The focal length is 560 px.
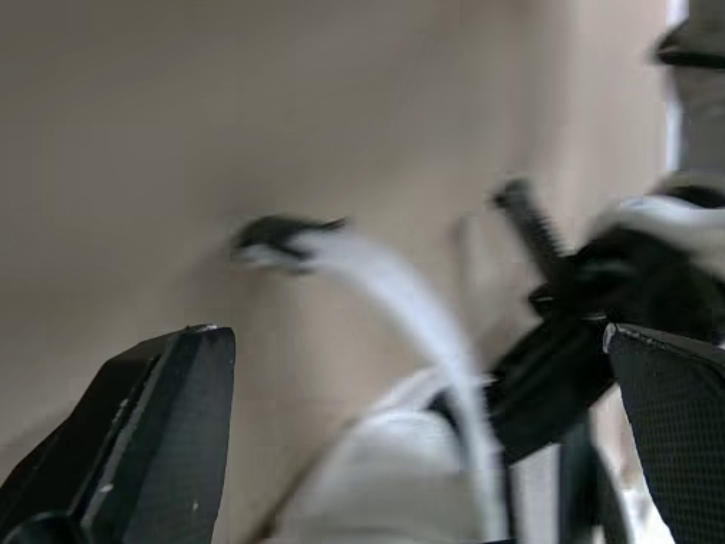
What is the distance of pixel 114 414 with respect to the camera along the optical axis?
2.58 inches

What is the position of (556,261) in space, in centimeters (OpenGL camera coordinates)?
(7.4, 0.4, -21.7)

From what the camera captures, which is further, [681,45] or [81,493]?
[681,45]

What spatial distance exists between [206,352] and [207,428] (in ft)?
0.037

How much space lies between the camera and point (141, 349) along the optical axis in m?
0.077

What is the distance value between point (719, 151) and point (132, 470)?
23.5cm

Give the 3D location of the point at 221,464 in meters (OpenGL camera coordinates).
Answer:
(-0.023, -0.032, -0.092)

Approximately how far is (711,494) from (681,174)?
183mm

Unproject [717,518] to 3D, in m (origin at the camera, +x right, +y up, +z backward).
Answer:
(0.046, -0.032, -0.072)

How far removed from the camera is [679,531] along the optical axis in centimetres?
7.9

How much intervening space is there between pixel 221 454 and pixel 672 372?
0.072m

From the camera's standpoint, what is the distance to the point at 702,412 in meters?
0.076

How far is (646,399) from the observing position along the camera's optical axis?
91 millimetres

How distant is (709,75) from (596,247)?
0.081m

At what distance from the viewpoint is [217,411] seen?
9.2 cm

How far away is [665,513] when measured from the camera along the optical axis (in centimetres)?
8.3

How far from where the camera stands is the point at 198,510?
0.253 feet

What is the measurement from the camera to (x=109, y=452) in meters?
0.061

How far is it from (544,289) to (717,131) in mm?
91
